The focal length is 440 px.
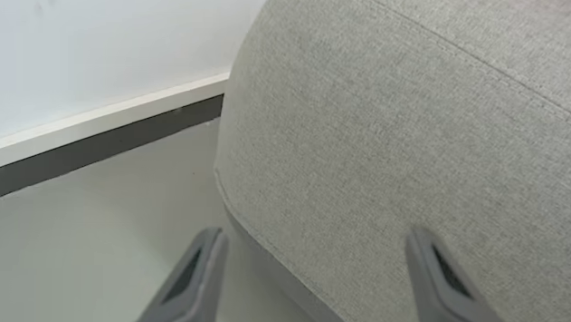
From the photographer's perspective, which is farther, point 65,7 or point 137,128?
point 137,128

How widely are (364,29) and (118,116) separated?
367mm

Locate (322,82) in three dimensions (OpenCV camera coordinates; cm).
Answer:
(2.5, -5.1, 29.5)

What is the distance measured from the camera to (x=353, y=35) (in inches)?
11.17

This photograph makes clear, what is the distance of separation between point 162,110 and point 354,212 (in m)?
0.374

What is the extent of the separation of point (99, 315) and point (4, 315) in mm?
80

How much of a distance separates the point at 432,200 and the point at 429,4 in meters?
0.120

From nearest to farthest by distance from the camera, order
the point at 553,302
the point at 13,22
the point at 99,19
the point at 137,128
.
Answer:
the point at 553,302, the point at 13,22, the point at 99,19, the point at 137,128

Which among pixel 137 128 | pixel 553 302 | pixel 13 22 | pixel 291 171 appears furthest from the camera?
pixel 137 128

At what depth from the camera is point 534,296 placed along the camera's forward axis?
0.753 ft

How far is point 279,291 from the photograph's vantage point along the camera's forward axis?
476 mm

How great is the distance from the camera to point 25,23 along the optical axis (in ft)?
1.370

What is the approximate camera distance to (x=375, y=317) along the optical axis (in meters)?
0.315

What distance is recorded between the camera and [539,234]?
224 mm

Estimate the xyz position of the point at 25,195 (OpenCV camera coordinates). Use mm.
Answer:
(-290, 39, 501)

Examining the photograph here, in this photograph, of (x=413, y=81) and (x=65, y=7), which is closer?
(x=413, y=81)

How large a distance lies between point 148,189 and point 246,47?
0.273 m

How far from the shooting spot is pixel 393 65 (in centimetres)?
26.9

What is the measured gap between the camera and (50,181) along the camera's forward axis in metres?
0.523

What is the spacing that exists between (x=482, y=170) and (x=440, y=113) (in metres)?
0.040

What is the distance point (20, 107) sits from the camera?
457mm

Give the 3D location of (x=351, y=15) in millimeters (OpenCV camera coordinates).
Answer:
(42, -91, 287)

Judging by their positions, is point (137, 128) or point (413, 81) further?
point (137, 128)
